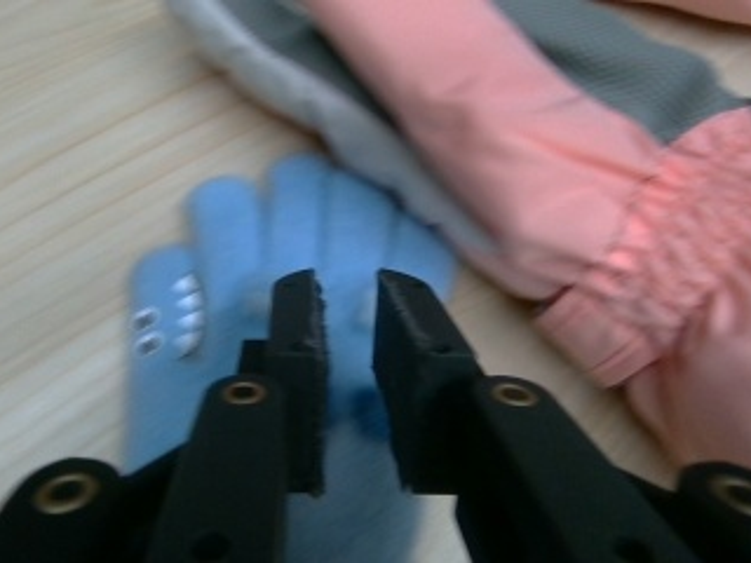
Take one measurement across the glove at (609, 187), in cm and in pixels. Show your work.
True span ≈ 7.2 cm
Endpoints: (511, 289), (714, 78)
Span in the image = √((714 - 511)² + (289 - 78)²) = 293 px
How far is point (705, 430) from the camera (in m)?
0.098
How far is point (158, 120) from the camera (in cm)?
15.7
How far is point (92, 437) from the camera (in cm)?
12.0
